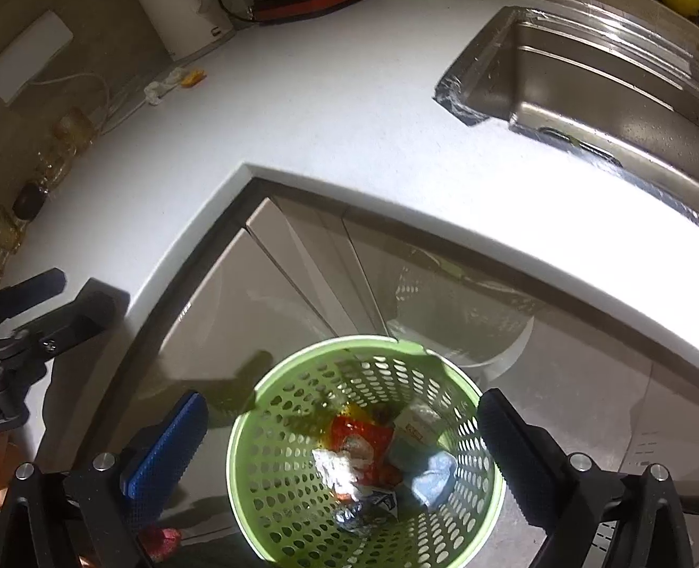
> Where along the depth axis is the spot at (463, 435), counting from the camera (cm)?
That's 34.3 cm.
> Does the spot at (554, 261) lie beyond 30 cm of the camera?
no
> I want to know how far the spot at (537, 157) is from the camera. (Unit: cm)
17.4 cm or so.
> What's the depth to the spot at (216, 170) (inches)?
Close to 9.6 in.
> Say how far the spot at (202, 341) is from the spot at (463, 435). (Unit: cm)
Approximately 30.9 cm.
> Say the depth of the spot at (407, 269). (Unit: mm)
The depth is 271 mm.
